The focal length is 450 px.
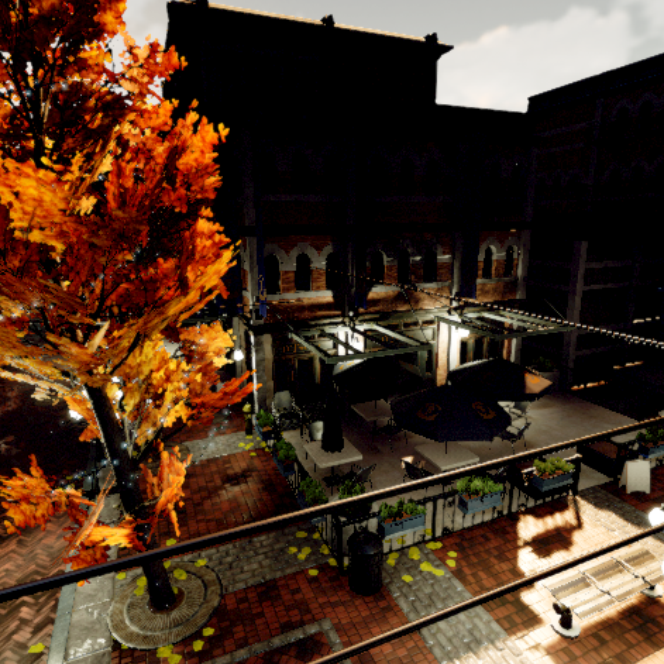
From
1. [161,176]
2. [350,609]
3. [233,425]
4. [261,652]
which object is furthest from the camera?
[233,425]

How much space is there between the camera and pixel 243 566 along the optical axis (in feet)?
28.2

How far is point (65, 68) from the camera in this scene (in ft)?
19.2

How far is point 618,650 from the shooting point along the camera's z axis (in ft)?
22.6

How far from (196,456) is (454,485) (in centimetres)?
702

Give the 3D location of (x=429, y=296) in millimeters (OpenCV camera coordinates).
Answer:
(3306, -1198, 15425)

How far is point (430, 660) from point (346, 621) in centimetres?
141

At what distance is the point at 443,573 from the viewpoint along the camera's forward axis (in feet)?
27.3

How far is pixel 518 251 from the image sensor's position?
16.5m

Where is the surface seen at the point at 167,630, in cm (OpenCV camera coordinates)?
(-265, 479, 722)

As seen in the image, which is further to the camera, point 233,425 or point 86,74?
point 233,425

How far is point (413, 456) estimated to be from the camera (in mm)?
12597

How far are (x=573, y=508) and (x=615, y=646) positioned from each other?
3.62 m

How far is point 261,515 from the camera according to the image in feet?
33.2

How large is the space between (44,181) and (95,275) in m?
1.59

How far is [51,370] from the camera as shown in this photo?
5551 millimetres

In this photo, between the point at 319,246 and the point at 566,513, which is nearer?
the point at 566,513

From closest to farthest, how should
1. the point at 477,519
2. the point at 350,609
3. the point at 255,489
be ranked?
the point at 350,609
the point at 477,519
the point at 255,489

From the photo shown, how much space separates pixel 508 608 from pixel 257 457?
7206mm

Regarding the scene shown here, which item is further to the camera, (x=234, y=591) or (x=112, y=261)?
(x=234, y=591)

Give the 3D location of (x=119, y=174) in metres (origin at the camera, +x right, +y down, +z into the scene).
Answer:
(-2.39, -1.77, 5.02)

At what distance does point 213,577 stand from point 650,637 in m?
7.25

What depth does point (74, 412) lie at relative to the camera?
826 centimetres
